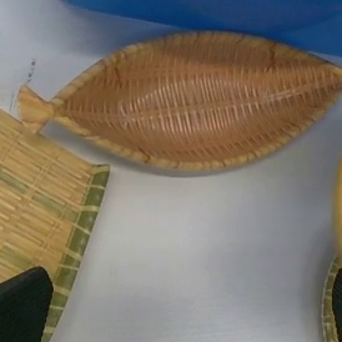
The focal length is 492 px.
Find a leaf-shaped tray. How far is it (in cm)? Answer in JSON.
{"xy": [196, 99], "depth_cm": 39.7}
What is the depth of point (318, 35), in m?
0.397
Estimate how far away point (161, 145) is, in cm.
37.3
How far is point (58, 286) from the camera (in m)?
0.321
